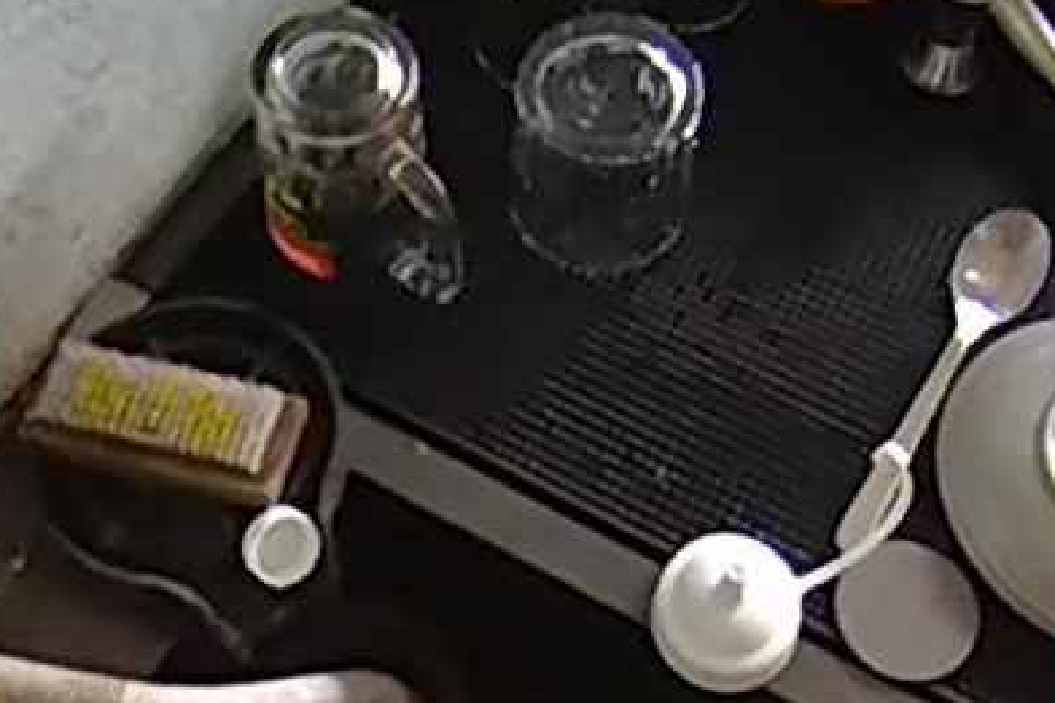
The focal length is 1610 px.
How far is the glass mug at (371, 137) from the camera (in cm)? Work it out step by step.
Endpoints: (356, 7), (421, 301)
Actual size ≈ 12.8 cm
Size in pixels = √((421 - 356)² + (301 - 7)²) = 301 px
Distance from the camera = focal length × actual size / size in pixels = 1610 × 12.8 / 301 = 68.5 cm
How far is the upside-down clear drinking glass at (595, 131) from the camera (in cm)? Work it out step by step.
Endpoints: (606, 13), (606, 281)
Actual size ≈ 12.2 cm
Size in pixels = 281 - 13 = 268 px
Distance from the camera = focal length × actual size / size in pixels = 1610 × 12.2 / 268 = 73.3 cm
